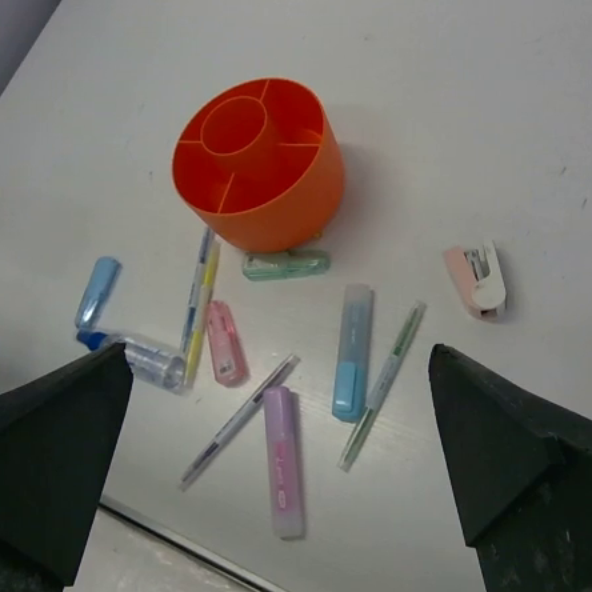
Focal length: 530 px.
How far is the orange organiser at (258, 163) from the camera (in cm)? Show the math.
Physical size ≈ 14.6 cm
Opposite edges: (183, 199), (333, 139)
Apparent size = √((333 - 183)² + (199 - 139)²) = 162 px
Depth = focal length · physical size / apparent size = 530 · 14.6 / 162 = 47.8 cm
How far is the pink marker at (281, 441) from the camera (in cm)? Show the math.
Physical size ≈ 11.7 cm
Opposite edges: (278, 387), (289, 537)
Apparent size = √((289 - 278)² + (537 - 387)²) = 150 px
Depth = focal length · physical size / apparent size = 530 · 11.7 / 150 = 41.3 cm
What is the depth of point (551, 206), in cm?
44.3
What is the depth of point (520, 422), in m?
0.088
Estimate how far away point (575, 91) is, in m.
0.478
